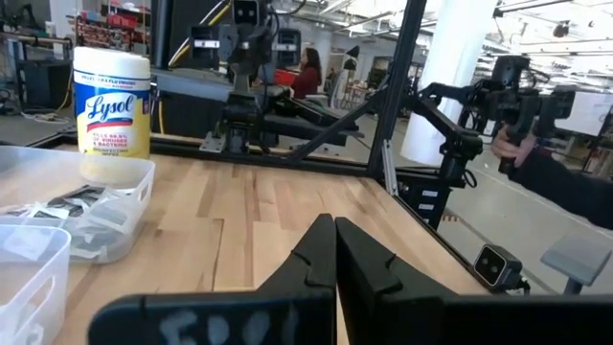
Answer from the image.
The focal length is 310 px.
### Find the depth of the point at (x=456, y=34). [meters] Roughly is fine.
Roughly 2.95 m.

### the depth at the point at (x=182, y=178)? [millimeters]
Roughly 453 mm.

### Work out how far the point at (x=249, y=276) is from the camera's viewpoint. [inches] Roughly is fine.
Roughly 12 in from the viewpoint.

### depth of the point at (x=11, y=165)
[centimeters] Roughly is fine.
Around 37 cm.

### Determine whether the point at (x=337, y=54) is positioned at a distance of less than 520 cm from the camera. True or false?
true

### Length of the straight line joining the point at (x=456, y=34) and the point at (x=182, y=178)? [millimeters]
It's about 3260 mm.

